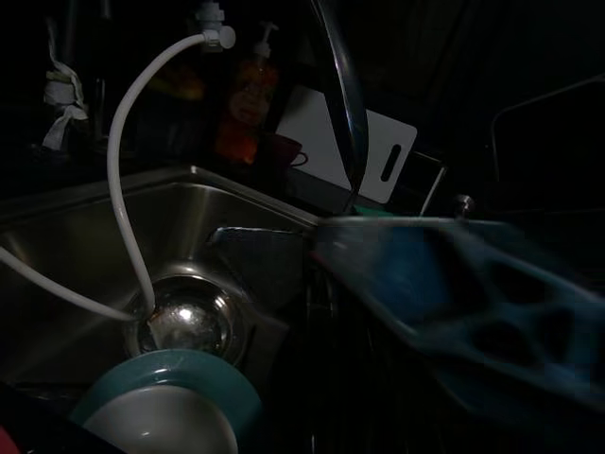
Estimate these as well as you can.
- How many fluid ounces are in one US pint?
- 16 fluid ounces
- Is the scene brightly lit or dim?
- The scene is dim, with much of the background lost in darkness.
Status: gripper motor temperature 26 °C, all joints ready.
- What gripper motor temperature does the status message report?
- The gripper motor temperature is reported as 26 °C.
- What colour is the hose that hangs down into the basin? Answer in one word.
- White
- Pick the nearer of point <24, 375> and point <217, 31>. Format: JSON
- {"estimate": "point <24, 375>"}
- Camera distance of the teal plate at pixel <174, 368>, in metres? Format: JSON
- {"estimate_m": 0.409}
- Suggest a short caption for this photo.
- Dishes in a dark kitchen sink
